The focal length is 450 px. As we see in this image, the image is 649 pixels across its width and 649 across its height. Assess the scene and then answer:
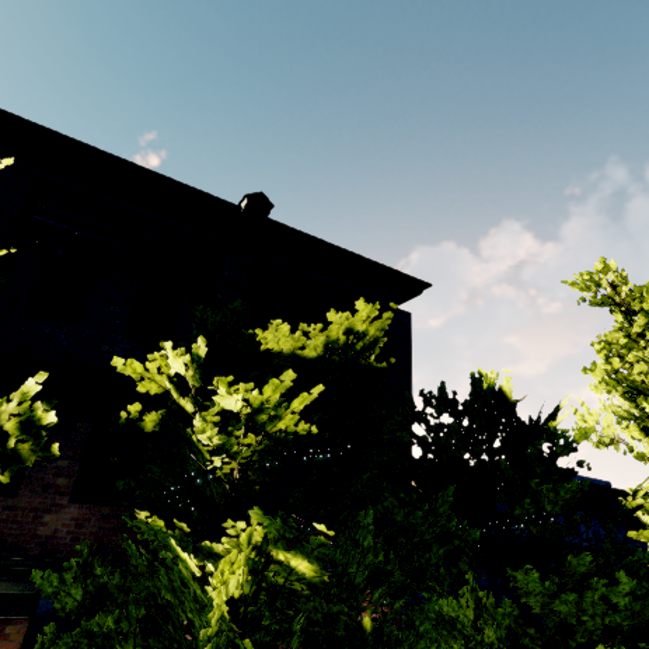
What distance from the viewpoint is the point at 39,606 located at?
15806mm

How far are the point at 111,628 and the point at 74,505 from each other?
3036 mm

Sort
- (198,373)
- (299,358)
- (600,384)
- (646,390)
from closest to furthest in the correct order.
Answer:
1. (198,373)
2. (299,358)
3. (646,390)
4. (600,384)

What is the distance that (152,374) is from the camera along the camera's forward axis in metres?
6.06

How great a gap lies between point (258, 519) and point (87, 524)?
5262mm

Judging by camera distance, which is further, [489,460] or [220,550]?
[489,460]

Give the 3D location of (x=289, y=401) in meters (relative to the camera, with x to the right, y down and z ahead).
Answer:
(-0.53, 1.13, 6.96)

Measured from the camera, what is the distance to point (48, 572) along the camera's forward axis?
20.0 ft

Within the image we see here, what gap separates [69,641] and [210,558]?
7.85ft

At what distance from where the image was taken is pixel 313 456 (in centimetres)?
817

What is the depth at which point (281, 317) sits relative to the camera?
11.6 metres

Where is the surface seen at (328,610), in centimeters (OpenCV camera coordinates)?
(4, 292, 501)

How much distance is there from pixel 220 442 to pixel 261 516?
0.88 metres

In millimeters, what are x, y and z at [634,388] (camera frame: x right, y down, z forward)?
(9786, 1964, 14418)

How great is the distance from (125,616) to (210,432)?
2807mm

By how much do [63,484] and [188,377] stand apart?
4265 mm

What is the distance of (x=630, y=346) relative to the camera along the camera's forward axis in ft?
49.0

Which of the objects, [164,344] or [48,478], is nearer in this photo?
[164,344]

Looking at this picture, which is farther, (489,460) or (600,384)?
(600,384)

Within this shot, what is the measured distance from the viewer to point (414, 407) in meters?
9.70

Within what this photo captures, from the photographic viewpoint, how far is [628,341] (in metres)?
15.0

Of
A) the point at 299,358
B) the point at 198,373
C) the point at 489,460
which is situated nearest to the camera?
the point at 198,373

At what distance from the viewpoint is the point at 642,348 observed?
1479cm
